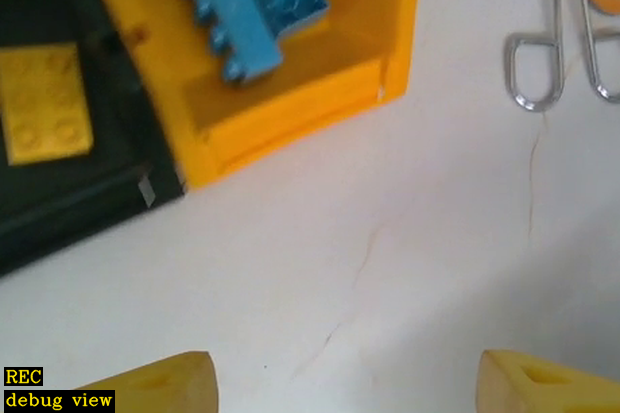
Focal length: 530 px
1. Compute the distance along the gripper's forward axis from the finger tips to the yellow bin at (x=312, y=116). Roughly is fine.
Close to 17 centimeters.
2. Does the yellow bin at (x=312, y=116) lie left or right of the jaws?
Should be left.
